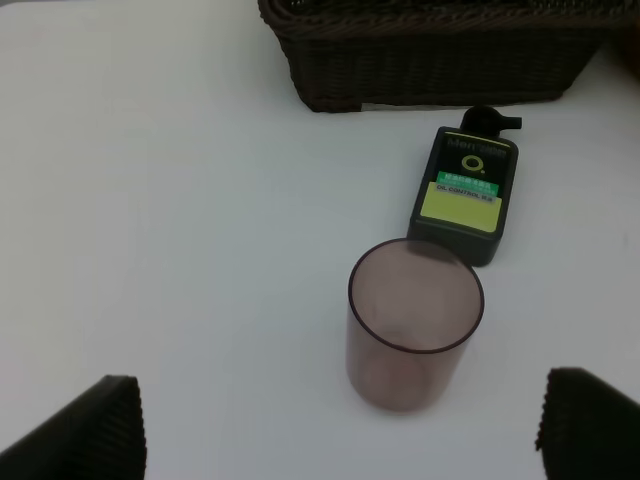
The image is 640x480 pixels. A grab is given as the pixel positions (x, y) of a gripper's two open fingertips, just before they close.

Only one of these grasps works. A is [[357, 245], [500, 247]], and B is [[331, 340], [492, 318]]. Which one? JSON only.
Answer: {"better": "B", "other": "slips"}

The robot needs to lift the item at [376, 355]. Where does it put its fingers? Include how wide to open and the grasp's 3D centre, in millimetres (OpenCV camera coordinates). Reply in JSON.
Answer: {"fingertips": [[329, 295], [492, 342]], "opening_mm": 90, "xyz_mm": [45, 40, 327]}

